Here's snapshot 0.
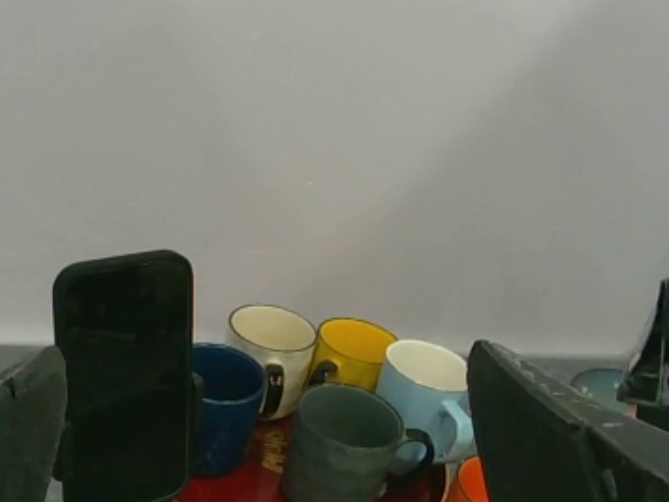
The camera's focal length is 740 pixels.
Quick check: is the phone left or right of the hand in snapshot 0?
Left.

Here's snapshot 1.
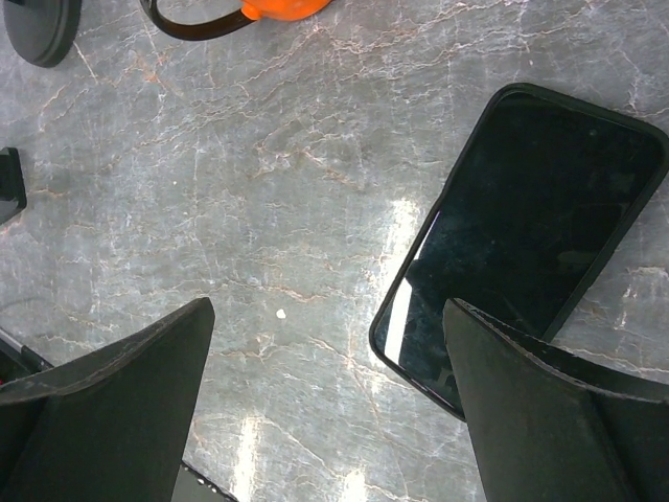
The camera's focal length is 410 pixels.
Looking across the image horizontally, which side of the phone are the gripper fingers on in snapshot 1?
Left.

